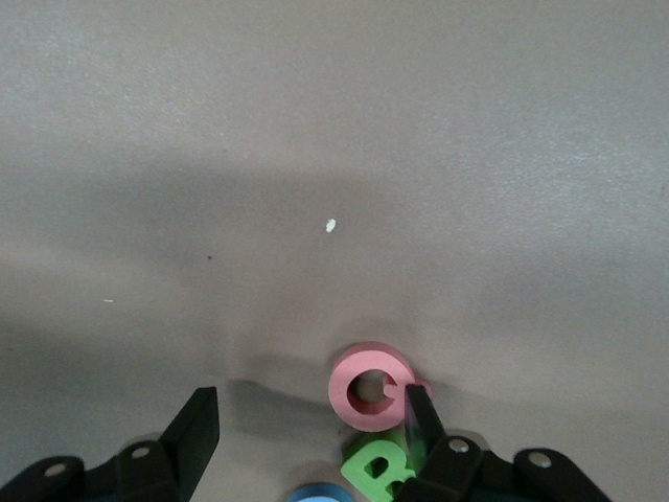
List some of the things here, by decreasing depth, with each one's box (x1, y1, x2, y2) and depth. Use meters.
green letter: [341, 430, 415, 502]; 0.161 m
pink letter: [328, 342, 430, 432]; 0.150 m

